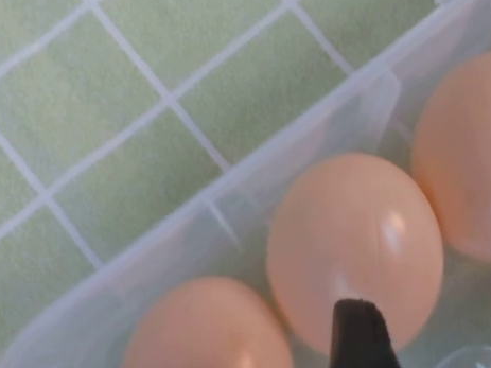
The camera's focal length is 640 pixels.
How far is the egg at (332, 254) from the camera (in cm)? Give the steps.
Real size ≈ 4.1 cm
Endpoints: (266, 259), (442, 246)
Size in pixels = √((442 − 266)² + (259 − 246)²) = 176 px
Depth = focal length × real size ÷ size in pixels = 640 × 4.1 ÷ 176 = 14.9 cm
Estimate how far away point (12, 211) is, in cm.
19.4
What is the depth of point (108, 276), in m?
0.189
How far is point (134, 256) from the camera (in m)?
0.189
